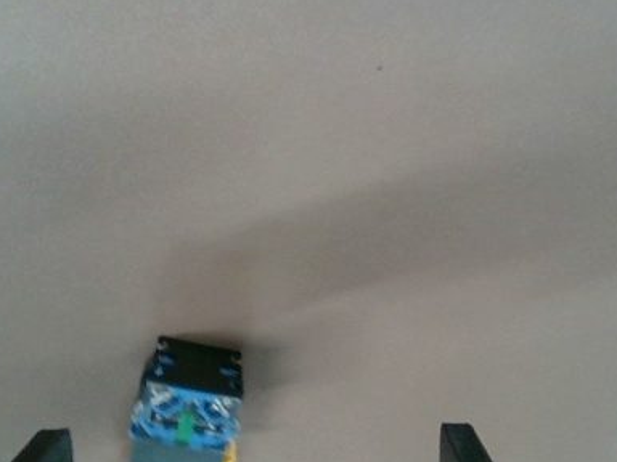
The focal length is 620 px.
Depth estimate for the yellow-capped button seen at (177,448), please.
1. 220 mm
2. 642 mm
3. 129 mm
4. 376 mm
1
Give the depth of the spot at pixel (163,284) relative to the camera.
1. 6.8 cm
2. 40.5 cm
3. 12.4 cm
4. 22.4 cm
4
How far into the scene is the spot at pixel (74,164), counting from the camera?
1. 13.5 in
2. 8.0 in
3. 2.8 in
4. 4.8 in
2
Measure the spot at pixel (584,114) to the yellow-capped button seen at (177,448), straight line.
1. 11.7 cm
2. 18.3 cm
2
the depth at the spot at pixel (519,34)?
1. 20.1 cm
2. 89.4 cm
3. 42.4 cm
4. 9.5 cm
1
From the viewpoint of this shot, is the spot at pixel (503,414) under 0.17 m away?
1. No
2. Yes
1
